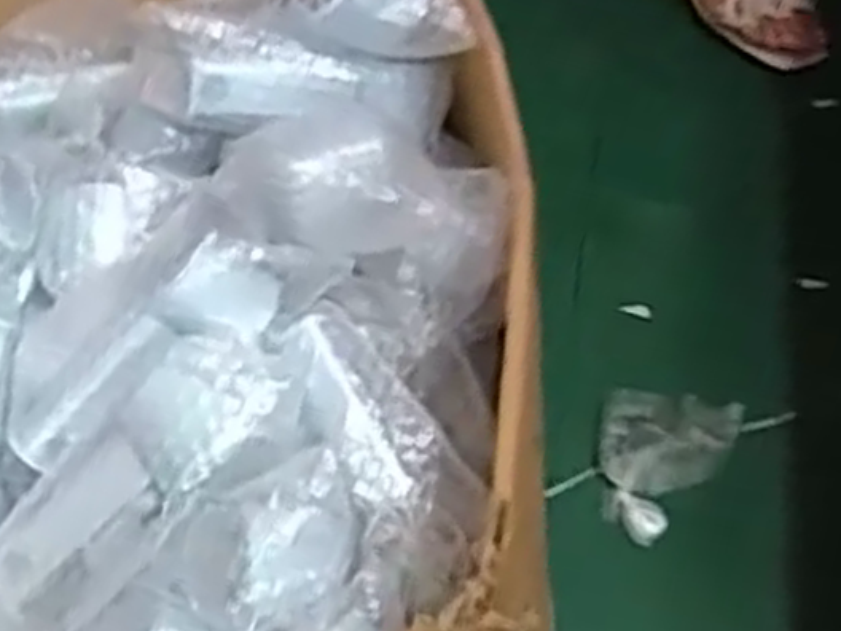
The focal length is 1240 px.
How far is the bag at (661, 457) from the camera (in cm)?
86.4
